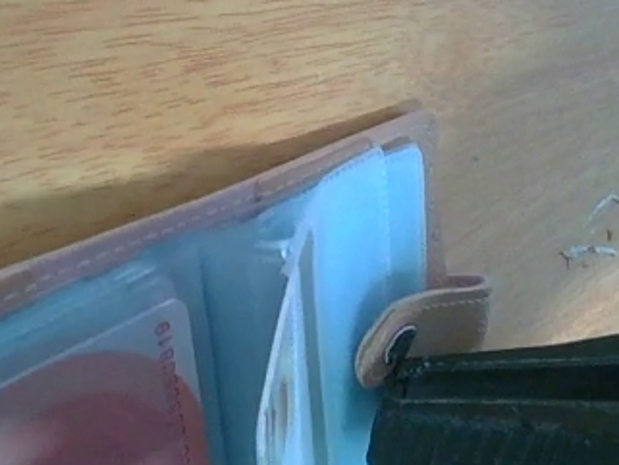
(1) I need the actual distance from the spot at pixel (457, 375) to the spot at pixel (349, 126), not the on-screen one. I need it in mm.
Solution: 56 millimeters
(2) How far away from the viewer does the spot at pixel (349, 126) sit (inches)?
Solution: 6.0 inches
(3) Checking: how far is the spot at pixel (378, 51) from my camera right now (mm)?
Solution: 156 millimeters
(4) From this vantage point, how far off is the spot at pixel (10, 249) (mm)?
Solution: 99 millimeters
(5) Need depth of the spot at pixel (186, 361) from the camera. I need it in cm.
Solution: 11.4 centimeters
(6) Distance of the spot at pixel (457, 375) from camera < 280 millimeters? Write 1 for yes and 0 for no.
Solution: 1
